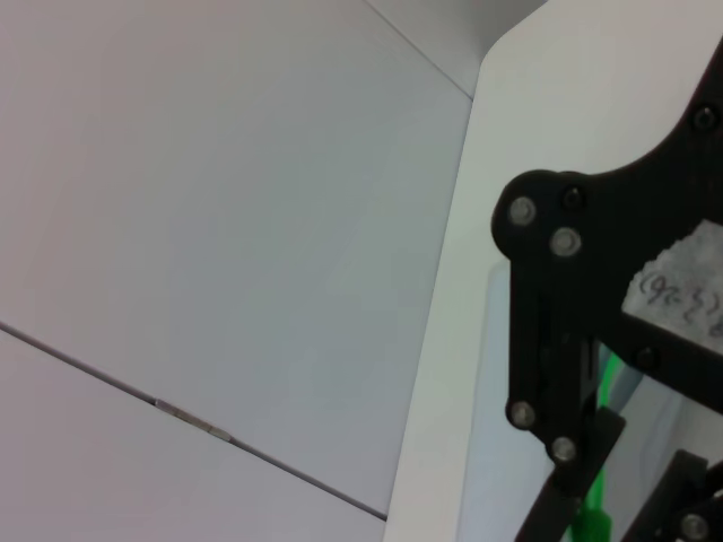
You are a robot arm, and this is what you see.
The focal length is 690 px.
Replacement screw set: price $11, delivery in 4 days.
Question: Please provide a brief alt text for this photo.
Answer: Black robotic gripper beside large pale panels

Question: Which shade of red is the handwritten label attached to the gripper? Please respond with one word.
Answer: White

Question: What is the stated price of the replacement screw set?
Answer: $11

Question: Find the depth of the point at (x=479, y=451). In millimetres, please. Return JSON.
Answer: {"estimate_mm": 409}

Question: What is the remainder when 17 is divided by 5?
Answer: The remainder is 2

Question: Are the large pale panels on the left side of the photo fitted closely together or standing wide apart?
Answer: The panels are fitted closely together, with only narrow seams between them.

